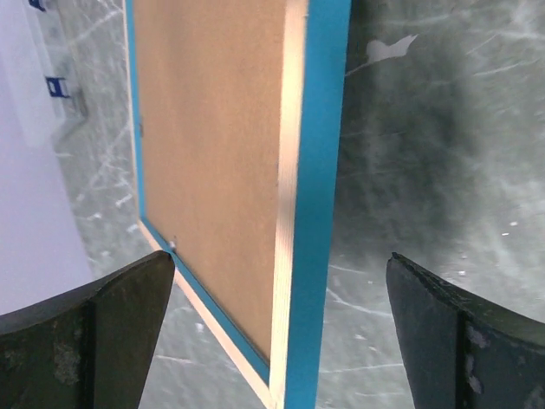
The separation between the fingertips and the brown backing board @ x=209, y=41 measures 5.9 in.
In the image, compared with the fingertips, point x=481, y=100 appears higher.
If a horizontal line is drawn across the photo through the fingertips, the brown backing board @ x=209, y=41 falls above it.
